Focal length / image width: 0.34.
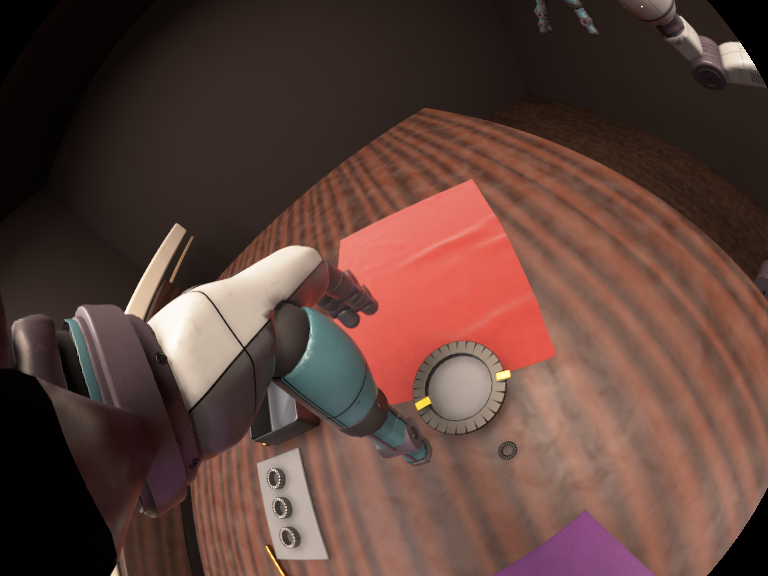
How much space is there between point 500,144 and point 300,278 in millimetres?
606

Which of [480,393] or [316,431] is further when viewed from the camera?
[316,431]

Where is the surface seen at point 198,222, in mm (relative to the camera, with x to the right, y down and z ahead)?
(-1612, -569, 1821)

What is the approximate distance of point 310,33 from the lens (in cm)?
117.4

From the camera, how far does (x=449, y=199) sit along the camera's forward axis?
49.6 cm

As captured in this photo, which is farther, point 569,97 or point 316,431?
point 569,97

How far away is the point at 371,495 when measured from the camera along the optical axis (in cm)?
27.1

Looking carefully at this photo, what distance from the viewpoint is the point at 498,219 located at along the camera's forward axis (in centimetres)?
40.6

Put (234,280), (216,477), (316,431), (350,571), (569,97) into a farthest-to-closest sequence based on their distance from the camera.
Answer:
(569,97) > (216,477) > (316,431) > (350,571) > (234,280)

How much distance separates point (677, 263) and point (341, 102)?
2.124 meters

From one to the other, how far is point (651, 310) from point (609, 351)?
8.5 cm

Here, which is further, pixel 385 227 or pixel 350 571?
pixel 385 227

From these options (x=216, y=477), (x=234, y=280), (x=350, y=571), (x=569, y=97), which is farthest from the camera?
(x=569, y=97)

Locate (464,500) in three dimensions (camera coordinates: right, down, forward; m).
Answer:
(0.092, 0.242, 0.218)

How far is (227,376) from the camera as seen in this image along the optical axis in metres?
0.061

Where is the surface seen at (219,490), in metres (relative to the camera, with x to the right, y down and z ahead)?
(-0.387, 0.477, 0.394)

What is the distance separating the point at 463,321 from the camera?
347 mm

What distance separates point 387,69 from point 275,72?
851 mm

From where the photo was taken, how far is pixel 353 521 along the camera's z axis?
25.7 cm

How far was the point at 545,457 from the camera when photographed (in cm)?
20.1

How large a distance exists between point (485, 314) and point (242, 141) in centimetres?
207.7

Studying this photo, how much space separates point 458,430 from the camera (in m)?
0.235

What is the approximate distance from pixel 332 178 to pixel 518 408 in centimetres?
91.7
